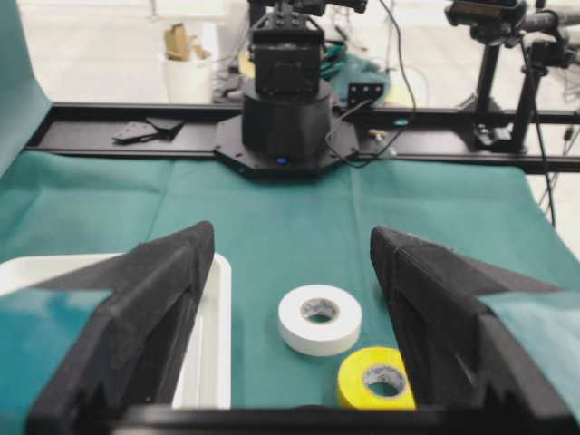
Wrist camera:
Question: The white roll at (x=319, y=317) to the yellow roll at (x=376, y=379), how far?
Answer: 9.6 centimeters

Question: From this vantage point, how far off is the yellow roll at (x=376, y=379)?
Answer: 47.8 centimeters

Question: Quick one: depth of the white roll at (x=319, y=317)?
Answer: 55.6 centimeters

